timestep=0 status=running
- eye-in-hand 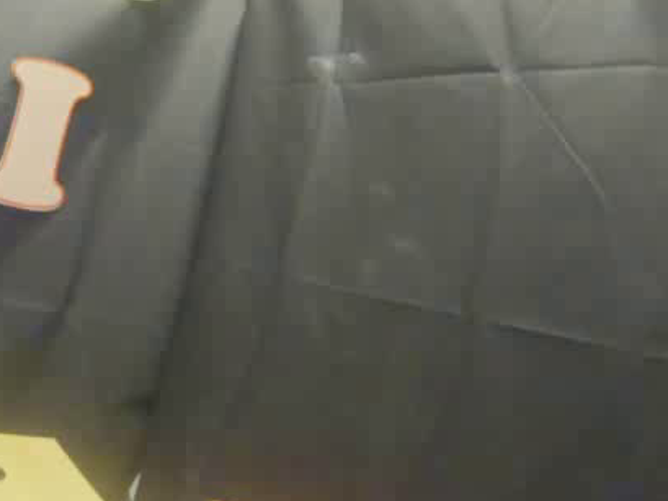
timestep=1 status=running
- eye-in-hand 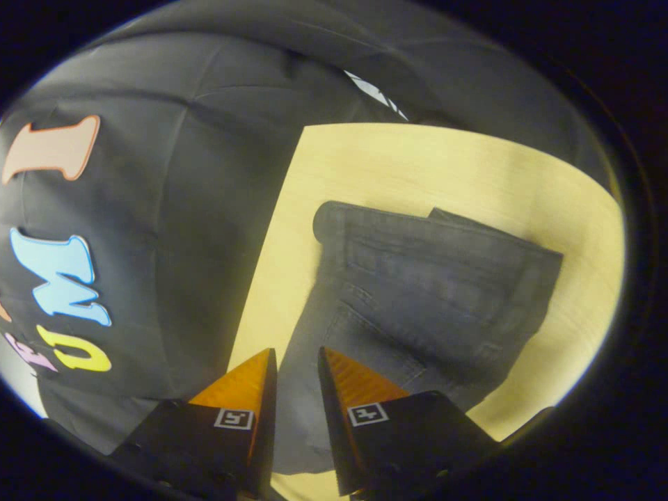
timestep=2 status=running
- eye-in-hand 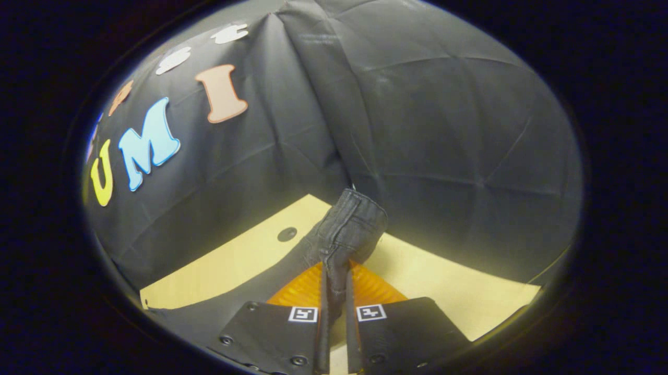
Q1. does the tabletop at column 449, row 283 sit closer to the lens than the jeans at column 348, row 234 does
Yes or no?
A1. No.

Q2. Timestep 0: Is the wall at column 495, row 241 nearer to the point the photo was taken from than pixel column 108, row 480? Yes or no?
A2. Yes.

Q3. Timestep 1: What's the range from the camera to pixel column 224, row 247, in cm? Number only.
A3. 58.0

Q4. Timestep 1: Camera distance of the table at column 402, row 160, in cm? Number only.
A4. 22.1

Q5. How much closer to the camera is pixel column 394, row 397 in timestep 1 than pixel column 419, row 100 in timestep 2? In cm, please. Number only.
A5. 24.9

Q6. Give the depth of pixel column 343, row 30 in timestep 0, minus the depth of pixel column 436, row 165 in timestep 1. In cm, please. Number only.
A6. 72.0

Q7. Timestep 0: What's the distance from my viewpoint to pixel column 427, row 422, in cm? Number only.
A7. 65.8

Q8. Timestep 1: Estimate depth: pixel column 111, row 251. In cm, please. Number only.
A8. 37.3

